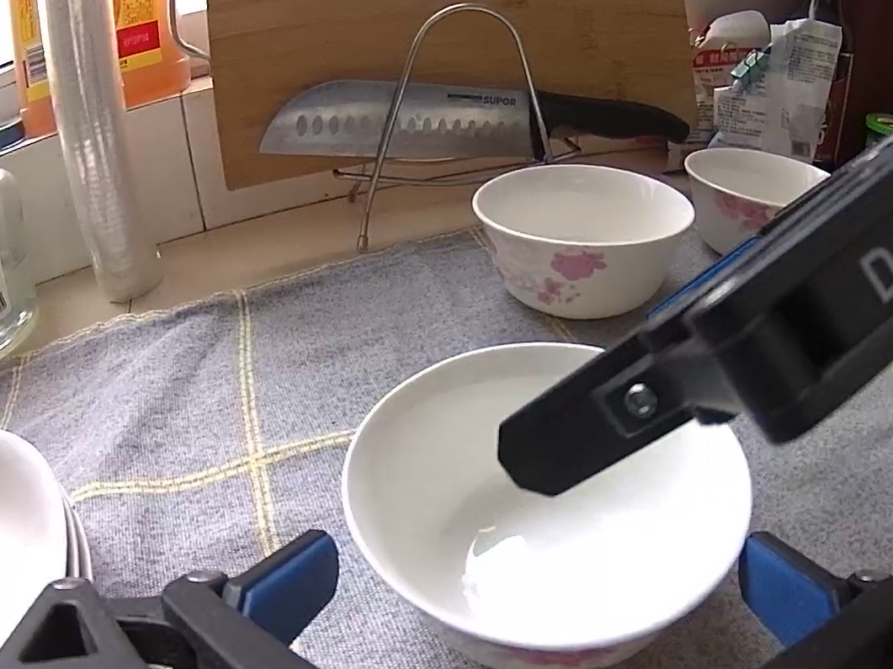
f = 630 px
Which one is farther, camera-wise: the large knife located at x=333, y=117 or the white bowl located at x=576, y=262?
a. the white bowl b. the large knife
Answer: b. the large knife
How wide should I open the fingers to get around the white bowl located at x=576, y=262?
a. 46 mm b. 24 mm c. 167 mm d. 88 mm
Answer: d. 88 mm
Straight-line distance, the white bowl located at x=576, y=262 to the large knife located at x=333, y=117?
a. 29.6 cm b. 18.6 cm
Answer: b. 18.6 cm
